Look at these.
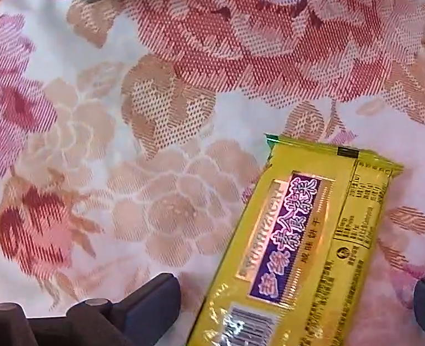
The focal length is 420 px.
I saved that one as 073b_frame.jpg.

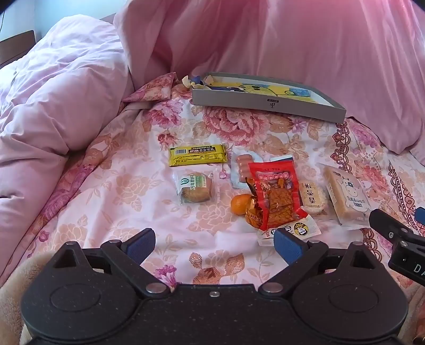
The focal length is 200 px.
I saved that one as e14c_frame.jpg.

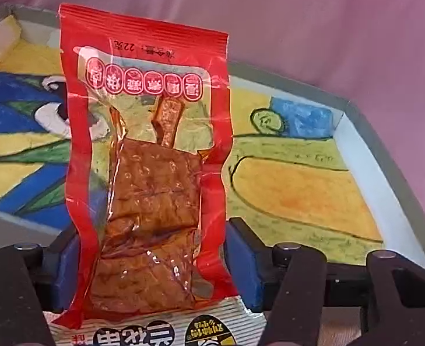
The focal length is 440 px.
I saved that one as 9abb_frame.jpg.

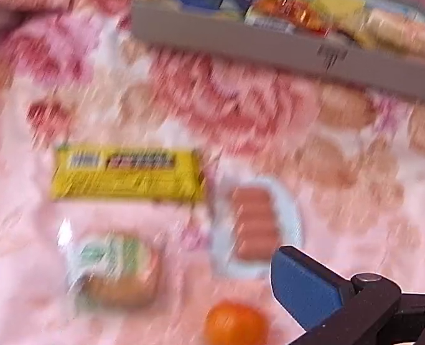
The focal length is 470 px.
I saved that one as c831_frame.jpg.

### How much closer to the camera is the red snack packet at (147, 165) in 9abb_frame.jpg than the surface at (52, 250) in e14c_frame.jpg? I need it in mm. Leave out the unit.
50

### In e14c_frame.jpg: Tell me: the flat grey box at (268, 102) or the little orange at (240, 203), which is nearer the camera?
little orange

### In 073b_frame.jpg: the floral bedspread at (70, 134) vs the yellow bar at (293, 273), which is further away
floral bedspread

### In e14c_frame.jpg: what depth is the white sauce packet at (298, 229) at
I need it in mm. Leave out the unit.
233

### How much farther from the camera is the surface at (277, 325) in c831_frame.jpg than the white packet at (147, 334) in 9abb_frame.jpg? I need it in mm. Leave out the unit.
148

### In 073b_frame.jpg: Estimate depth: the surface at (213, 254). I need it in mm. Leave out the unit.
160

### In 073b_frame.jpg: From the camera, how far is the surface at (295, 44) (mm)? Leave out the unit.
184

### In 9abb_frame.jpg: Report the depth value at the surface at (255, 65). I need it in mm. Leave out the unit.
397

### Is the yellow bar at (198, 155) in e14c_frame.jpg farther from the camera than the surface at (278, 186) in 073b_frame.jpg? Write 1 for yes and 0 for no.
1

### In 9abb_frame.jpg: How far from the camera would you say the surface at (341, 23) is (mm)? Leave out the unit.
374

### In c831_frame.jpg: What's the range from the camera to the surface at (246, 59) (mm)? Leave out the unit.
373

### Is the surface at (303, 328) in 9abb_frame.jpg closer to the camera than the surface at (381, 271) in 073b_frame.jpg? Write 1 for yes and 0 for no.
1

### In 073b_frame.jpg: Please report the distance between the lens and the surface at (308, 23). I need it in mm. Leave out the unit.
183

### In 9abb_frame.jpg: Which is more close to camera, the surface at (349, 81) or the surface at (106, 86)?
surface at (106, 86)

